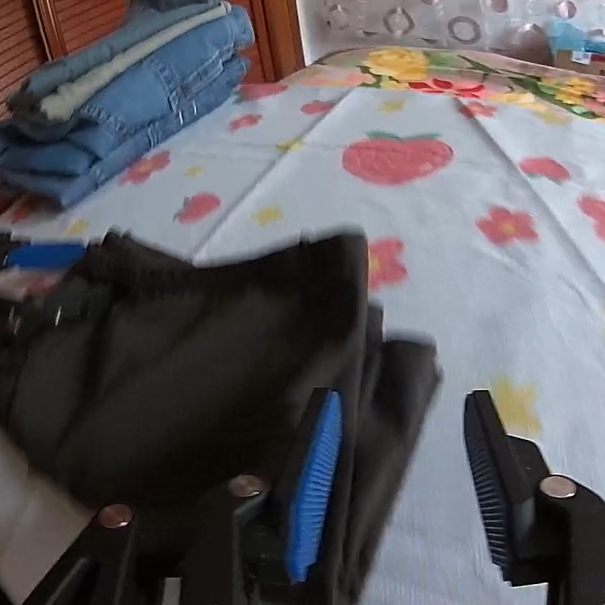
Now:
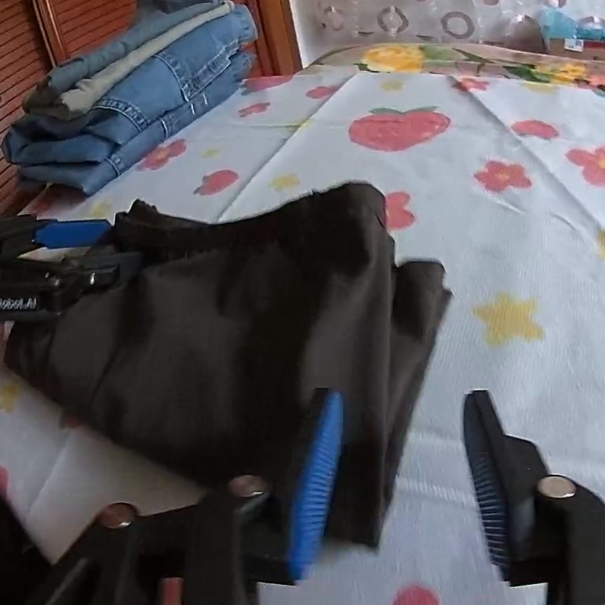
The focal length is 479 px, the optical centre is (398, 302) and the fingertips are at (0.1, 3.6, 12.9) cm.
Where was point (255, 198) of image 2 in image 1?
[236, 233]
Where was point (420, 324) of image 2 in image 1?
[404, 419]
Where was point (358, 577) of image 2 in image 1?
out of view
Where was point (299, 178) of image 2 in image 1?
[284, 211]
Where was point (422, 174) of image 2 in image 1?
[418, 218]
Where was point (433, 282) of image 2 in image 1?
[422, 366]
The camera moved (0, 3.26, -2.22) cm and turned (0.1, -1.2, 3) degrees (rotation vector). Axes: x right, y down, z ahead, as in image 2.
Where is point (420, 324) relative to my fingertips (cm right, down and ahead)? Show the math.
Match in image 1: (404, 419)
Lens distortion: small
Without the rotation = (404, 419) rotated by (-0.1, 1.2, -3) degrees = (420, 419)
Parallax in y = 419 − 324 = 95 px
Pixels from centre = 419 − 302 = 117 px
Depth = (focal length × move down − pixels from centre × move ahead) / parallax = (479 × 3.26 − 117 × (-2.22)) / 95 = (1561.54 − (-259.74)) / 95 = 1821.28 / 95 = 19.2 cm
Right of the camera = (x − centre x) × depth / focal length = (420 − 398) × 19.2 / 479 = 0.9 cm
Down from the camera = (y − centre y) × depth / focal length = (324 − 302) × 19.2 / 479 = 0.9 cm
Offset = (right, down, depth) − fingertips = (0.9, 0.9, 19.2) − (0.1, 3.6, 12.9) = (0.8, -2.7, 6.3) cm
Would closing now pinch that exact spot? no
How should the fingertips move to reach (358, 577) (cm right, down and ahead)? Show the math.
Match in image 1: out of view, so can't triangulate
Estimated depth ≈ 13.6 cm
Right of the camera ≈ -1.3 cm
Down from the camera ≈ 8.9 cm
Offset = (right, down, depth) − fingertips = (-1.3, 8.9, 13.6) − (0.1, 3.6, 12.9) = (-1.4, 5.3, 0.7) cm
Would closing now pinch that exact spot? no
